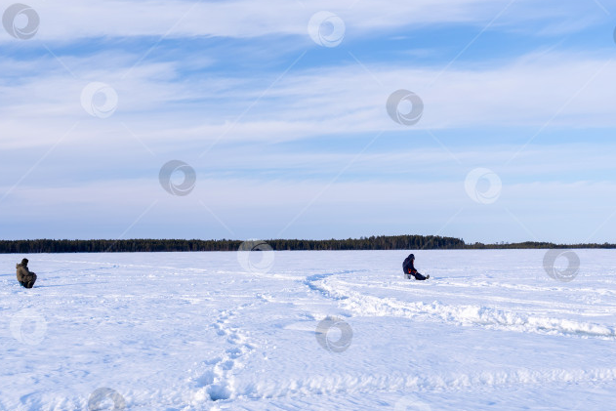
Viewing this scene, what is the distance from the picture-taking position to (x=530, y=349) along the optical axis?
907cm

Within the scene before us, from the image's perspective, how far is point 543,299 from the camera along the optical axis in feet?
51.8

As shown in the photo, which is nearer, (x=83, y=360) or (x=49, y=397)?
(x=49, y=397)

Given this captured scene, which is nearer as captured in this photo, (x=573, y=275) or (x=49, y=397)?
(x=49, y=397)

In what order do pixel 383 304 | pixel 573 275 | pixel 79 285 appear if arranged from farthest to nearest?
pixel 573 275
pixel 79 285
pixel 383 304

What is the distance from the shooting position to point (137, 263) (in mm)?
40378

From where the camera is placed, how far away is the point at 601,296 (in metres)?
16.5

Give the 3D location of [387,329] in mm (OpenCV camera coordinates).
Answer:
(1408, 2208, 10808)

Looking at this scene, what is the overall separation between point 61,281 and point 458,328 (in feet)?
54.3

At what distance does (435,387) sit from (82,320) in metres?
7.43

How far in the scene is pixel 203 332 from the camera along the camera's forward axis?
10263mm

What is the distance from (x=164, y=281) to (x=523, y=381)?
1714cm

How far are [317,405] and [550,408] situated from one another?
7.61ft

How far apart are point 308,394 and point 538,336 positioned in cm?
533

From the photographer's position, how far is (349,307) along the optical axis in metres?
14.3

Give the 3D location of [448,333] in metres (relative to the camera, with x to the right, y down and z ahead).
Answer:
(2.44, 2.22, 10.54)

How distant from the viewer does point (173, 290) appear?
18.6 metres

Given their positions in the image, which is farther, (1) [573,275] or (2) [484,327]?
(1) [573,275]

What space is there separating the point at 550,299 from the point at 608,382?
8.90 meters

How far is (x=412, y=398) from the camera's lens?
6.53 metres

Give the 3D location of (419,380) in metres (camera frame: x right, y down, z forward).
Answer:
(1.34, 2.10, 7.30)

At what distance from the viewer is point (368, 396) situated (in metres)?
6.59

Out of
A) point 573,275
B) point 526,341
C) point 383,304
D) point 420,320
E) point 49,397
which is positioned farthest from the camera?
point 573,275
